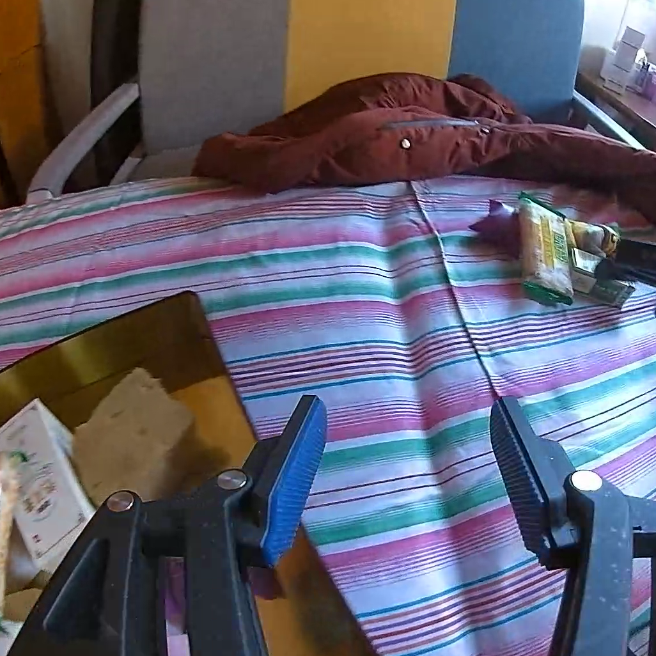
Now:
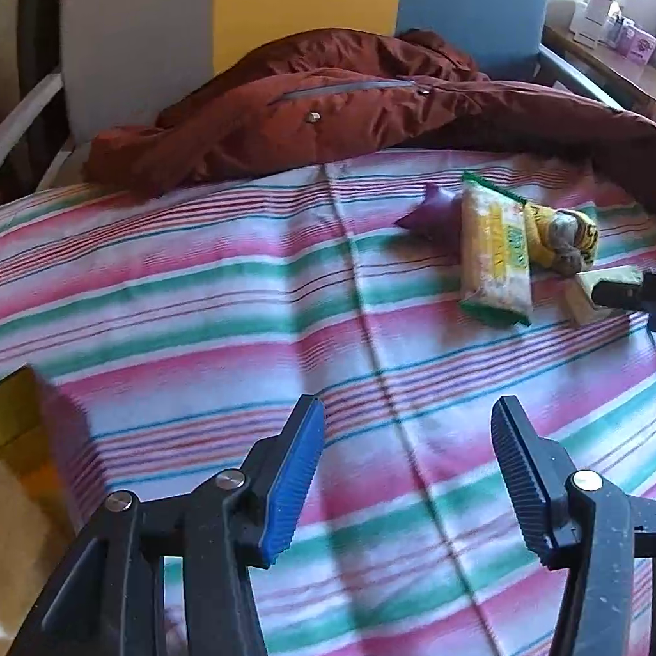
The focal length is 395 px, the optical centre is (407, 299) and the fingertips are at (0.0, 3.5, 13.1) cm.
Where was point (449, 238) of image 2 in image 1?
[507, 242]
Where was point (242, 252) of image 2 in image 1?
[352, 238]
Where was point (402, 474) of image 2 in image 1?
[483, 392]
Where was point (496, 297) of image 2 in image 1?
[548, 280]
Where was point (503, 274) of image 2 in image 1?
[552, 265]
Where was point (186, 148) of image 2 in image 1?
[305, 156]
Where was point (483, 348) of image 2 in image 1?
[537, 316]
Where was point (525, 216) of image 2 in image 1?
[565, 227]
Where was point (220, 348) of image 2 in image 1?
[342, 301]
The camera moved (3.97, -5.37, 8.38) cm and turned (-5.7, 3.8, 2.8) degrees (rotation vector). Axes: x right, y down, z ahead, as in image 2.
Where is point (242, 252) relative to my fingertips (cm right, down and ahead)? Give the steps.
Match in image 1: (352, 238)
Lens distortion: too large to triangulate
Depth by eye ~ 25.7 cm
Right of the camera ~ -11.5 cm
Down from the camera ~ -3.3 cm
From the fingertips = (right, down, depth) - fingertips = (-11.5, -3.3, 25.7) - (0.0, 3.5, 13.1) = (-11.5, -6.8, 12.6) cm
Between the fingers? no
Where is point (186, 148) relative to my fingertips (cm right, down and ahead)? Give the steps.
Match in image 1: (305, 156)
Lens distortion: too large to triangulate
Depth by eye ~ 24.3 cm
Right of the camera ~ -16.3 cm
Down from the camera ~ -11.2 cm
From the fingertips = (right, down, depth) - fingertips = (-16.3, -11.2, 24.3) - (0.0, 3.5, 13.1) = (-16.3, -14.7, 11.2) cm
Between the fingers? no
